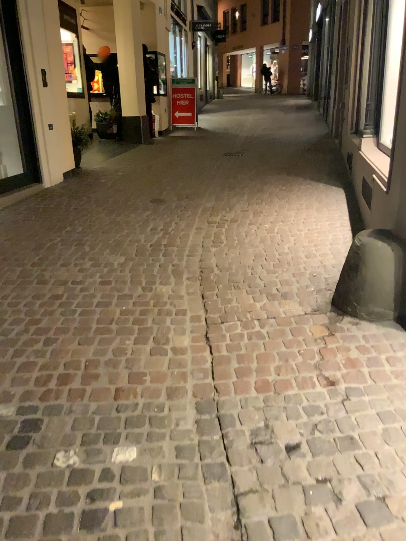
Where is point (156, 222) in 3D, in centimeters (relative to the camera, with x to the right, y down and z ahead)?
(-44, -41, 435)

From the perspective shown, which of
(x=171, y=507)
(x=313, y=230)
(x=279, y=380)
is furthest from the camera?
(x=313, y=230)

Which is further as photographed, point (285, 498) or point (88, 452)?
point (88, 452)

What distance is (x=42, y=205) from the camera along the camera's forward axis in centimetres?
491

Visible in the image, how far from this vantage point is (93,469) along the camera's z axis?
1.64 metres

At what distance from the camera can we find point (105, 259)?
3.49 m

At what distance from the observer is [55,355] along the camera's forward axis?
7.62 ft

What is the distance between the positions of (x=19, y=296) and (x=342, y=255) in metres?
2.28

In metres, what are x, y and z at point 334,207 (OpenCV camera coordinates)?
(1.30, -0.57, 4.42)

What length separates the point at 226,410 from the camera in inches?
76.7

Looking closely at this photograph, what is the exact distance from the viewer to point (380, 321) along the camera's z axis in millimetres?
2500

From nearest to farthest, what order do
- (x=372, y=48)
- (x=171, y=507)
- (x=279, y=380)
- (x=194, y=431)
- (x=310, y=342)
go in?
(x=171, y=507) < (x=194, y=431) < (x=279, y=380) < (x=310, y=342) < (x=372, y=48)

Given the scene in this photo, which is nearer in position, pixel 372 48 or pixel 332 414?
pixel 332 414

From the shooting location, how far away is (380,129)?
4.30 meters

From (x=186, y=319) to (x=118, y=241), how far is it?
144cm

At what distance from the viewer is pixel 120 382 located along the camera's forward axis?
213 centimetres

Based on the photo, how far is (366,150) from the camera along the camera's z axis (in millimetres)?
3936

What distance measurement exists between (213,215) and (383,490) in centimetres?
326

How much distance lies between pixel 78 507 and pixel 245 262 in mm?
2200

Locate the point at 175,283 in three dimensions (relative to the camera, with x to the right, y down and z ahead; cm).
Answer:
(-19, 13, 313)

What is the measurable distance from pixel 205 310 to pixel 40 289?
1136 millimetres

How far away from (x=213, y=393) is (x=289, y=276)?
1.27m

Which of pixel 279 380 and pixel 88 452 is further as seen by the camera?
pixel 279 380
